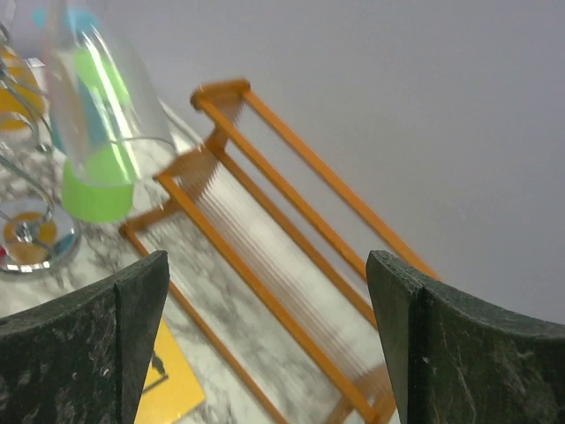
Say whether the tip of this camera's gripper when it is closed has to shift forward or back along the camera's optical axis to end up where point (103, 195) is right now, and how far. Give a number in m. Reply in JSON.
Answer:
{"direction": "forward", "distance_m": 0.257}

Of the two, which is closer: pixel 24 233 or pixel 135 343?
pixel 135 343

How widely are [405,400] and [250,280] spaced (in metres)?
0.41

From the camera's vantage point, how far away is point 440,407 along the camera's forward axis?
0.277 feet

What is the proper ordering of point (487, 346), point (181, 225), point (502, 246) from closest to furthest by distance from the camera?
point (487, 346) < point (502, 246) < point (181, 225)

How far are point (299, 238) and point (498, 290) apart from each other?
38.0 cm

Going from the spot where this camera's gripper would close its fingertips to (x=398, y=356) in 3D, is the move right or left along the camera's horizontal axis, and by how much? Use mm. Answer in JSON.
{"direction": "right", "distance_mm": 44}

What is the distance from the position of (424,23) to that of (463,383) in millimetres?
554

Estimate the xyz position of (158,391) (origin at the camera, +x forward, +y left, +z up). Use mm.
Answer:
(494, 180, -255)

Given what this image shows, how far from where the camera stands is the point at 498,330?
0.203 ft

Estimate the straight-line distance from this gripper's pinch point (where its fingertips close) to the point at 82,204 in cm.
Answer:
34.9

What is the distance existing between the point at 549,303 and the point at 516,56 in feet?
1.35

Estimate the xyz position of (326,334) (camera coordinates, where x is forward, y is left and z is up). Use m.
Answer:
(0.686, -0.083, -0.238)

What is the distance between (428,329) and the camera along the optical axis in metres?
0.09

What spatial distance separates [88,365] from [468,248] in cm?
65.9

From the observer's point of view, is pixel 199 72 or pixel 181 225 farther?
pixel 199 72

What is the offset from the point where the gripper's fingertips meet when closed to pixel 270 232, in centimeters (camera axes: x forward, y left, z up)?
(62.9, 2.4, -2.4)

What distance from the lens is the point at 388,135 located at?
60.5 centimetres

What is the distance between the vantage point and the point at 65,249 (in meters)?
0.55

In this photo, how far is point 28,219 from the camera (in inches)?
21.29

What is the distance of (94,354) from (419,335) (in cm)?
8.6

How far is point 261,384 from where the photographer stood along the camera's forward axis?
0.58 metres

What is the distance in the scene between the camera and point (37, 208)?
1.833 ft

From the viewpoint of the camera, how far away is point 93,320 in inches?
3.42

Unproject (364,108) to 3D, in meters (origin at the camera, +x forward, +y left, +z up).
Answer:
(0.607, -0.140, 0.184)

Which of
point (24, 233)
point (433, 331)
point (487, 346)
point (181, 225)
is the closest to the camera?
point (487, 346)

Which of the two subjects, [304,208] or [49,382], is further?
[304,208]
